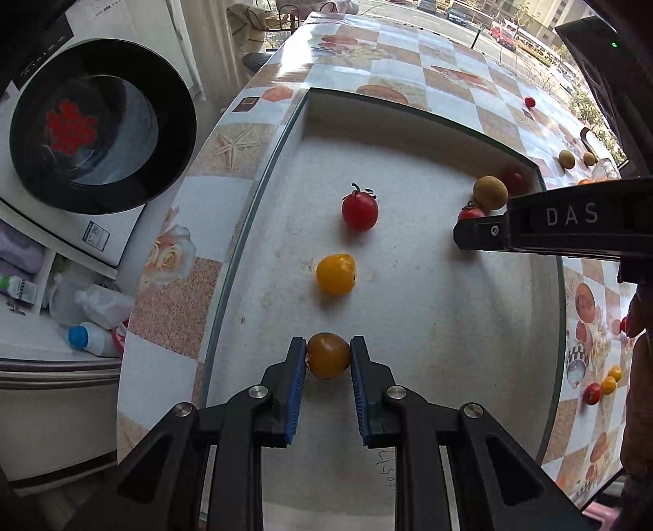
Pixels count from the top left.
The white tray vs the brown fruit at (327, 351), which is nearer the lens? the brown fruit
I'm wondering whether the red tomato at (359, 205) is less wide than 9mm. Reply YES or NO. NO
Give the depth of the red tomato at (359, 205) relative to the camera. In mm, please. 138mm
